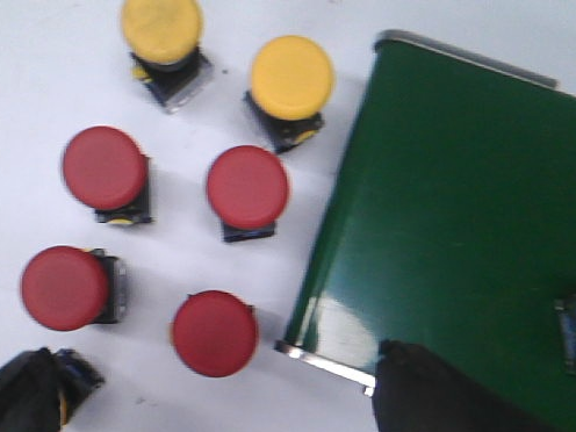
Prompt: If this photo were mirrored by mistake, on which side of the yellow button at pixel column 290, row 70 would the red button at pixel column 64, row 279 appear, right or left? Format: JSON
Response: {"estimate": "right"}

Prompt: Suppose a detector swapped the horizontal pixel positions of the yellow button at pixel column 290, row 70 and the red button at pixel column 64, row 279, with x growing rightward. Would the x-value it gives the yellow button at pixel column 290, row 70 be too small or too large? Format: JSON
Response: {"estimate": "too small"}

